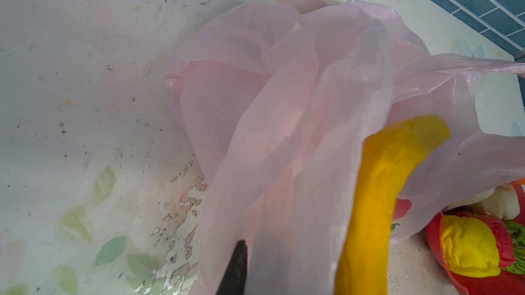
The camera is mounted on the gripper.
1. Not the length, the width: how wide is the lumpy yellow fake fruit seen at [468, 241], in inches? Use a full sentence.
To fit around the lumpy yellow fake fruit seen at [468, 241], the fingers should spread 2.6 in.
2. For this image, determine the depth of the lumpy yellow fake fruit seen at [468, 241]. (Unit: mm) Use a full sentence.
Along the camera's viewing axis, the lumpy yellow fake fruit seen at [468, 241] is 258 mm out.
